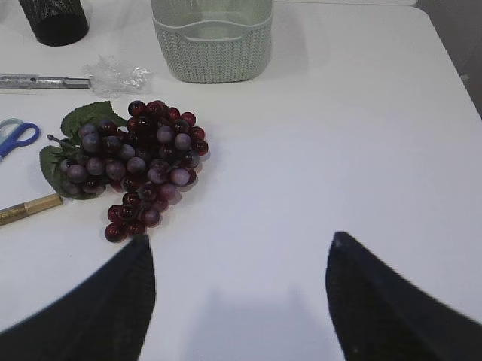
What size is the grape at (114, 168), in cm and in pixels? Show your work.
Real size ~ 1.9 cm
Edges: (111, 162), (120, 179)
Size in pixels = sqrt((120 - 111)**2 + (179 - 162)**2) = 19 px
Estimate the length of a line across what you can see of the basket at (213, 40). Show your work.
Real size ~ 14.0 cm
Edges: (159, 41), (270, 41)
Size in pixels = 270 - 159 = 111 px
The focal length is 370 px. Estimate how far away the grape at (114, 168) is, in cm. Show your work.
Distance from the camera = focal length * real size / size in pixels = 370 * 1.9 / 19 = 37.0 cm
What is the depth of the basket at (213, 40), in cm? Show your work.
Distance from the camera = focal length * real size / size in pixels = 370 * 14.0 / 111 = 46.7 cm
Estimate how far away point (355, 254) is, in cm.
10.1
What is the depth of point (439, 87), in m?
0.51
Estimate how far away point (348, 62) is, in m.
0.55
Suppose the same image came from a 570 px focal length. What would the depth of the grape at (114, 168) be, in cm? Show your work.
Distance from the camera = focal length * real size / size in pixels = 570 * 1.9 / 19 = 57.0 cm
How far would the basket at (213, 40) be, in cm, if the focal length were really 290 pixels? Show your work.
Distance from the camera = focal length * real size / size in pixels = 290 * 14.0 / 111 = 36.6 cm
